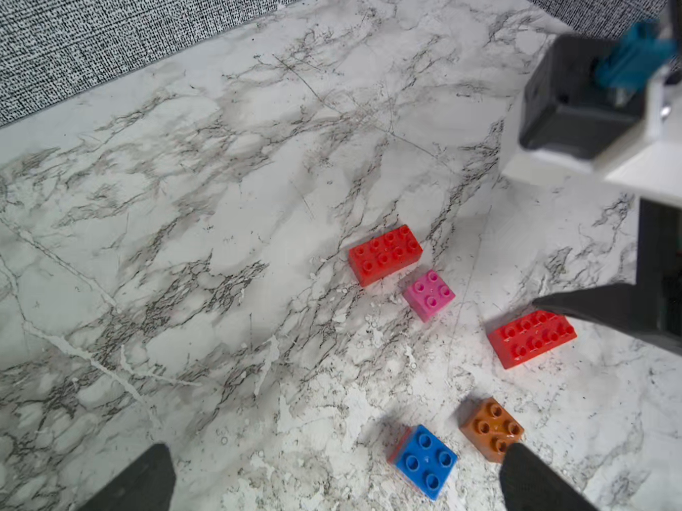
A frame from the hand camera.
Next: the spot at <411, 345> or the spot at <416, 138>, which is closer to the camera?
spot at <411, 345>

Is it the spot at <397, 417> or the spot at <546, 70> that's farther from the camera?
spot at <397, 417>

How much more distant than the spot at <564, 438> is the spot at <471, 118>, in mm? Number only.
138

Say the depth of the spot at <108, 345>. I need it in mm. Number only.
275

